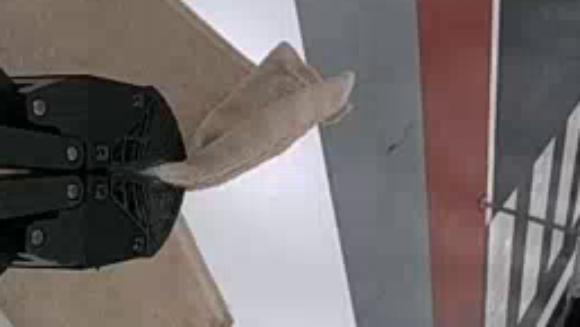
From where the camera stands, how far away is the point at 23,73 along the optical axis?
38.1cm

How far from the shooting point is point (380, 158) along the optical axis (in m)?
2.29

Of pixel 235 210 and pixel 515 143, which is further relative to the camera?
pixel 515 143

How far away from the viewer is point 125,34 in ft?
1.39

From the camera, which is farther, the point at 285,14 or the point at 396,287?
the point at 396,287

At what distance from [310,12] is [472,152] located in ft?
5.93

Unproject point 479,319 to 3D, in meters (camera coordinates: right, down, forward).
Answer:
(1.649, 1.357, 4.056)

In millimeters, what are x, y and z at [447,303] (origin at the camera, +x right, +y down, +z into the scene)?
(1143, 1013, 3402)

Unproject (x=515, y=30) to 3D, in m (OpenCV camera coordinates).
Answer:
(1.495, -0.885, 3.086)

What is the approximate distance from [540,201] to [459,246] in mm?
1781

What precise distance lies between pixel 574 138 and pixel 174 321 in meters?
5.41

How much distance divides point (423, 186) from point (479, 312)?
1973 mm

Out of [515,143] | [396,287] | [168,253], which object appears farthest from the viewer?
[515,143]

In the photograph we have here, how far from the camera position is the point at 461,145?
9.520ft

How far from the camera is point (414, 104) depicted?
2387 millimetres

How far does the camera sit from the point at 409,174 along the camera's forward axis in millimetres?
2527

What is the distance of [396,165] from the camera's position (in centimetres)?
240.4

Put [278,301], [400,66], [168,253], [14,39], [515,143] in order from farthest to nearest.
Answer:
[515,143]
[400,66]
[278,301]
[168,253]
[14,39]

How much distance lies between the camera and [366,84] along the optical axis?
2.06m

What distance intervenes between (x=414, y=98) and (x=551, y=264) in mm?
4438

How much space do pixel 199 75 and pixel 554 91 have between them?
14.099ft

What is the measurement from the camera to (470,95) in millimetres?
2816

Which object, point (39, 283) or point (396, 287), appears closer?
point (39, 283)
